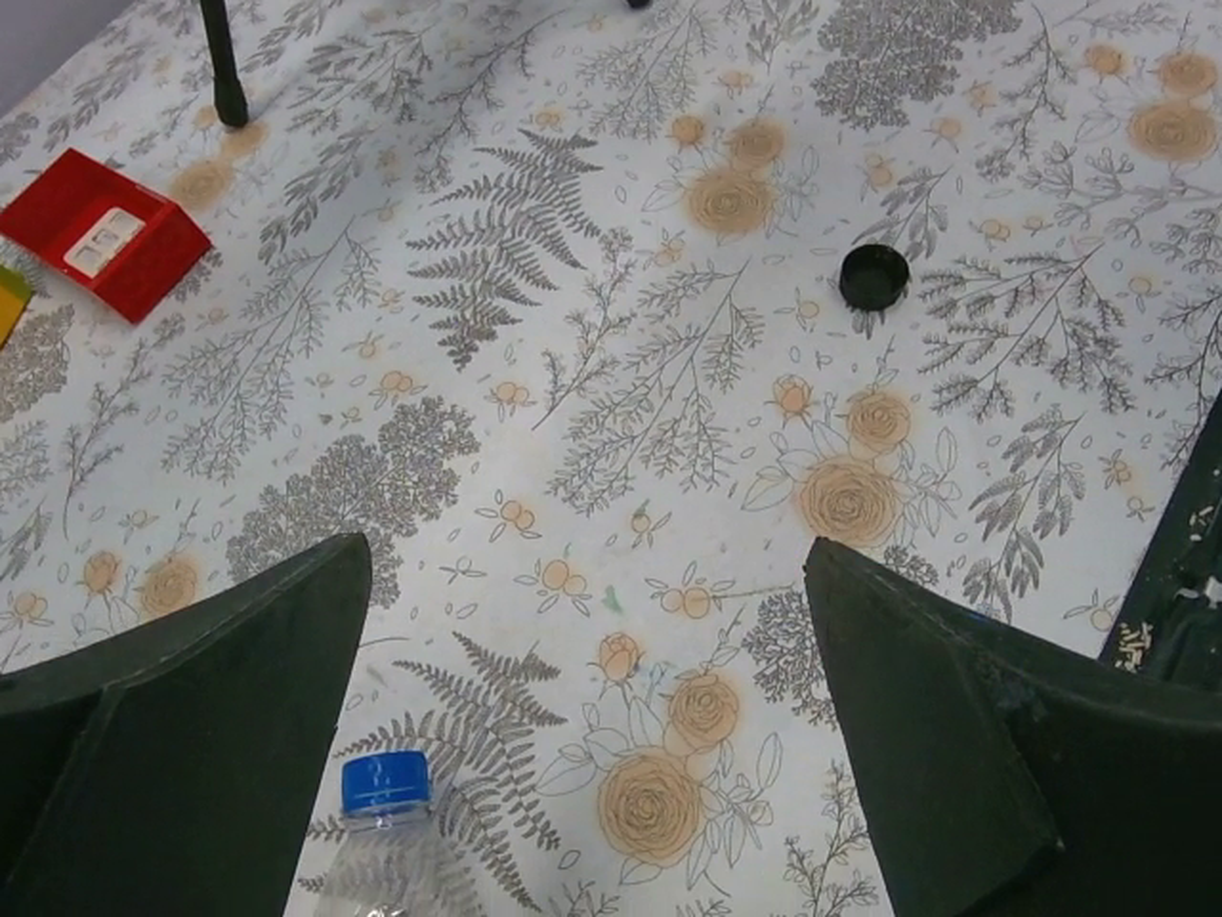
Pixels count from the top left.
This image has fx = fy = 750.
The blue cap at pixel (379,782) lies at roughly 10 inches from the camera.
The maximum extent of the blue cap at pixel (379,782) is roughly 1 inch.
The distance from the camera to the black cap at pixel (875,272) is 14 inches.
